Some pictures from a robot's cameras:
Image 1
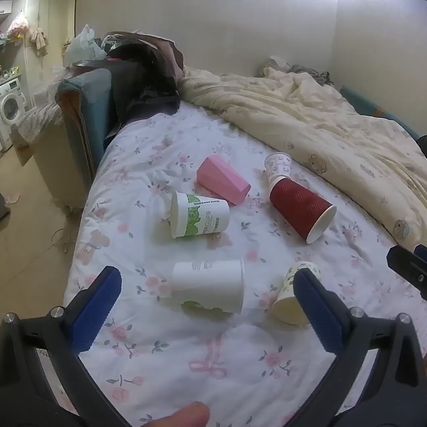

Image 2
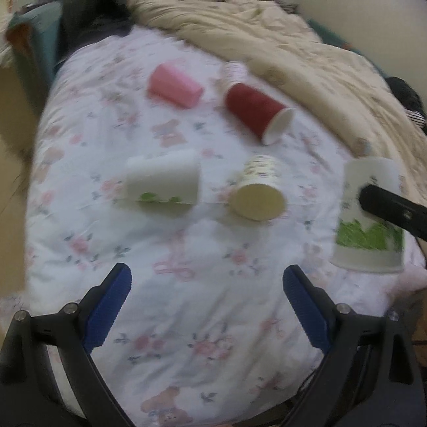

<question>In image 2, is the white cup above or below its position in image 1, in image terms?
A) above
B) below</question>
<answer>A) above</answer>
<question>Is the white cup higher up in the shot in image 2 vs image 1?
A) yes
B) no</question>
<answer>A) yes</answer>
